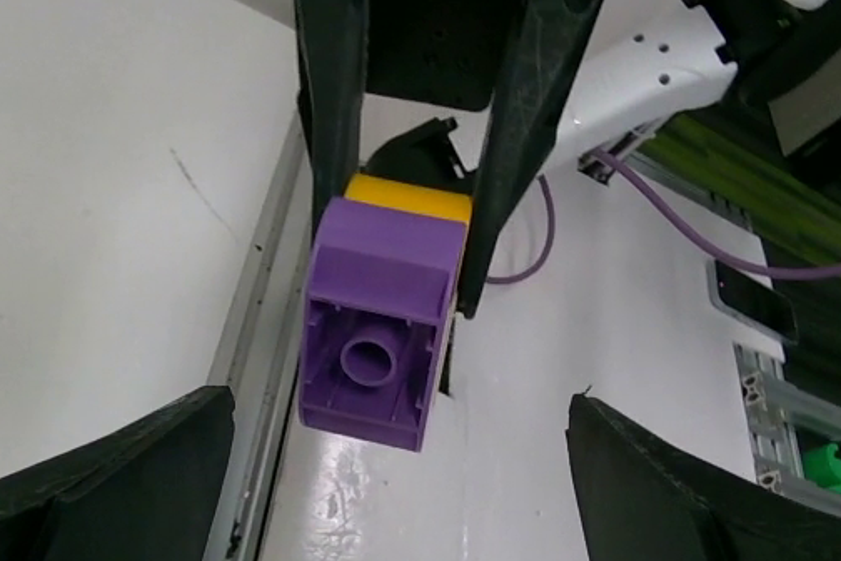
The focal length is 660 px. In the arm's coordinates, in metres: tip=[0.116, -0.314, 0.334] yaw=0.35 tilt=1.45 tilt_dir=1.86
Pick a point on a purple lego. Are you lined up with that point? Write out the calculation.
Purple lego: at (372, 353)
Going straight down, the gripper lands at: (373, 426)
Gap right in the picture ≈ -0.004 m
Gap up in the picture ≈ 0.015 m
Picture right, in the arm's axes = (cos(yaw), sin(yaw)) = (cos(0.35), sin(0.35)) = (0.939, 0.343)
Picture up, in the arm's axes = (-sin(yaw), cos(yaw)) = (-0.343, 0.939)
Move = gap right × picture right + gap up × picture up = -0.004 × (0.939, 0.343) + 0.015 × (-0.343, 0.939) = (-0.009, 0.013) m
Goal = tip + move = (0.116, -0.314) + (-0.009, 0.013) = (0.107, -0.301) m
Length of the move = √((-0.009)² + 0.013²) = 0.016 m
Lined up (within 0.02 m)? 0.016 < 0.02, so yes
